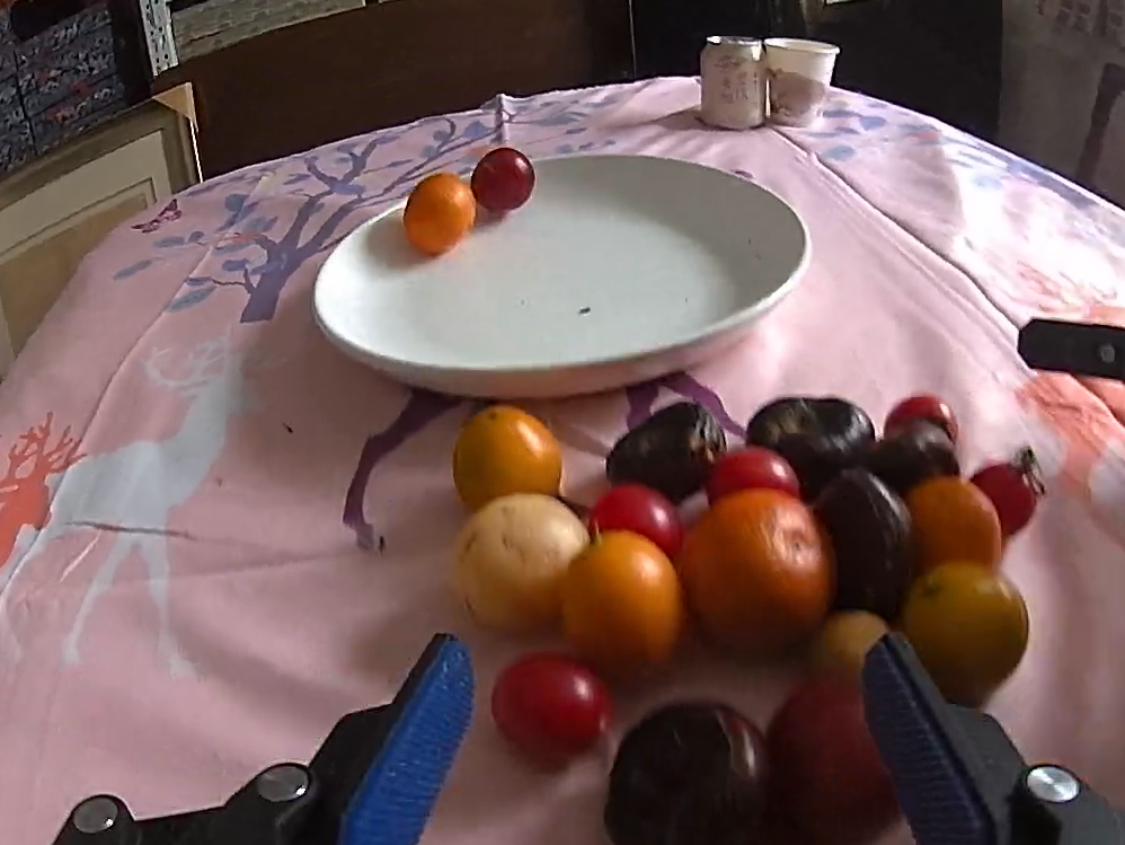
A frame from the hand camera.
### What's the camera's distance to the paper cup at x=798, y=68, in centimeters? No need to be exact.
58 cm

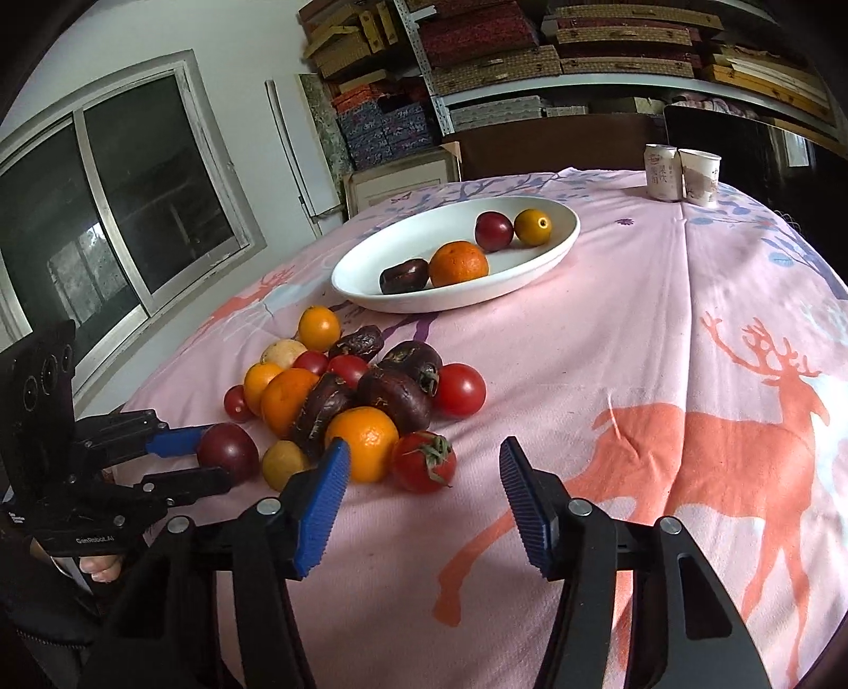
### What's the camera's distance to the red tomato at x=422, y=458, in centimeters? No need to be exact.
13 cm

